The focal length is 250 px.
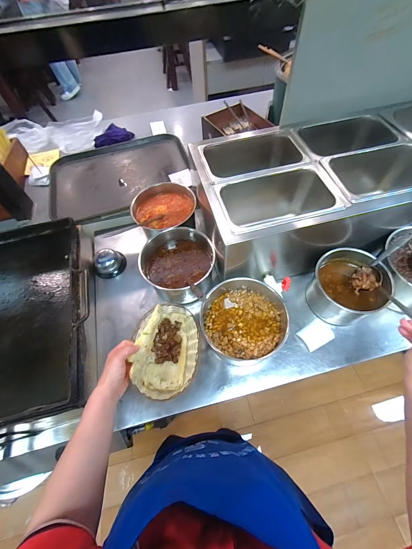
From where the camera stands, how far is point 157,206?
753mm

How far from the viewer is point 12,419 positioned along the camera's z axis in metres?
0.447

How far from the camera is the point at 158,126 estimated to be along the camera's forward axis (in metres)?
1.039

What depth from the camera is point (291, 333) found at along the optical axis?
2.053 ft

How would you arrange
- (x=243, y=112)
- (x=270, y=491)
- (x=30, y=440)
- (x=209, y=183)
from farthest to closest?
(x=243, y=112), (x=30, y=440), (x=209, y=183), (x=270, y=491)

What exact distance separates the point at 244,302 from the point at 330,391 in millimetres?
863

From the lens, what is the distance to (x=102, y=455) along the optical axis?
1.279 feet

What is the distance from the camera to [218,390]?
0.568m

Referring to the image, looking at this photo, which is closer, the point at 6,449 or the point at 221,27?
the point at 6,449

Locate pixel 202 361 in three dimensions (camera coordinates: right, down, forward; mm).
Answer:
(-8, 208, 598)

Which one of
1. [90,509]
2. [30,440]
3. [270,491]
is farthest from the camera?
[30,440]

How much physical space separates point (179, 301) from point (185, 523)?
46.7 cm

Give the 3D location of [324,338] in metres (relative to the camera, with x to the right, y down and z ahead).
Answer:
(0.292, 0.159, 0.615)

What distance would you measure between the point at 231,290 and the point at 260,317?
3.76 inches

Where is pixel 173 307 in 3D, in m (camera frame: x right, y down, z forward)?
(-0.084, 0.084, 0.637)

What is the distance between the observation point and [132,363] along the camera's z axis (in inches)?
19.66

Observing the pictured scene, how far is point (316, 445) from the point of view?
1.097 meters

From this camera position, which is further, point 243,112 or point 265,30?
point 265,30

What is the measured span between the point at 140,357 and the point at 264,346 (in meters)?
0.264

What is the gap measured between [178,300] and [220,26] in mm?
1424

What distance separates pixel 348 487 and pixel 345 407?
28.0 cm

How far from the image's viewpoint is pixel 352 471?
986 millimetres

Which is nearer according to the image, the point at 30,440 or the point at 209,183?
the point at 209,183
